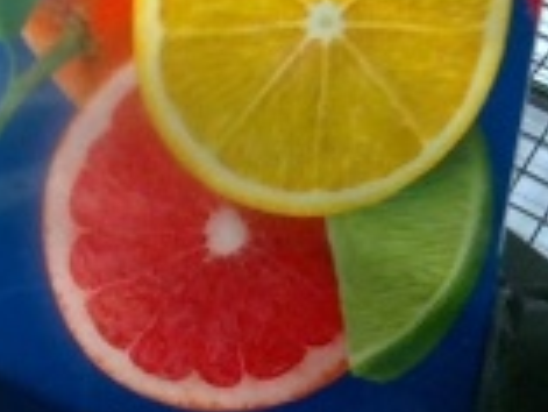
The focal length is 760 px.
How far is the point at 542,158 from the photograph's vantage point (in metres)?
0.28

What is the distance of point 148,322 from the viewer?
60 millimetres

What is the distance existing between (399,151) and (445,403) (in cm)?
2.3

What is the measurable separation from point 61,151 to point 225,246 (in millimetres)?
15

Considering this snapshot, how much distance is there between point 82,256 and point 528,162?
0.23 metres

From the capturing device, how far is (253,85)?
0.186ft

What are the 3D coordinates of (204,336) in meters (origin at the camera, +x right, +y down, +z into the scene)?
(-0.006, 0.010, 0.061)

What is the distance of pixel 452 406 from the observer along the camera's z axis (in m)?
0.07

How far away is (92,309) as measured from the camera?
0.06 metres

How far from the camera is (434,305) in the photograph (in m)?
0.07

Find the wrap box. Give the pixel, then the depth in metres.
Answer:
(211, 204), 0.058 metres

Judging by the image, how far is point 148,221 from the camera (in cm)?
5.7

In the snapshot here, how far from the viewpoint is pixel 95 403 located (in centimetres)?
6.1

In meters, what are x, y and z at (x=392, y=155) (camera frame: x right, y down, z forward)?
(0.008, -0.004, 0.061)

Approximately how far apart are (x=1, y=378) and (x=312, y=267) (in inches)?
1.05
